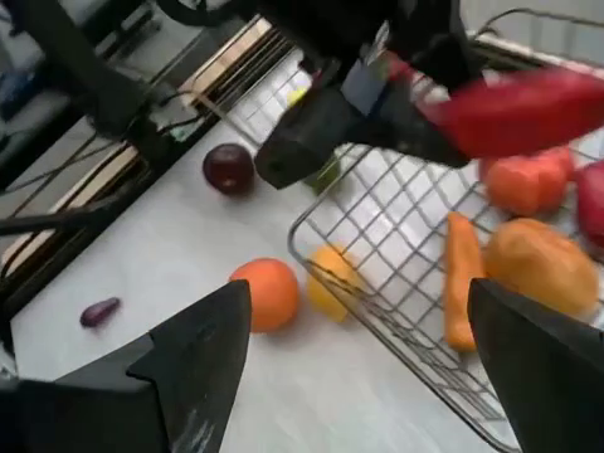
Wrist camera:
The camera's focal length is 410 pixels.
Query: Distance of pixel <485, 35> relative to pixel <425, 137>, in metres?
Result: 0.364
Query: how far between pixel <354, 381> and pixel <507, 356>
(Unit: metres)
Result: 0.308
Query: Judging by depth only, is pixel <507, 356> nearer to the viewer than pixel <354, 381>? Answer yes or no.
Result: yes
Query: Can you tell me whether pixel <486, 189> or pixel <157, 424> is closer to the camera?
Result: pixel <157, 424>
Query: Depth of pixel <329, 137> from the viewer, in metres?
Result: 0.175
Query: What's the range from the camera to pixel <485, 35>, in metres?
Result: 0.490
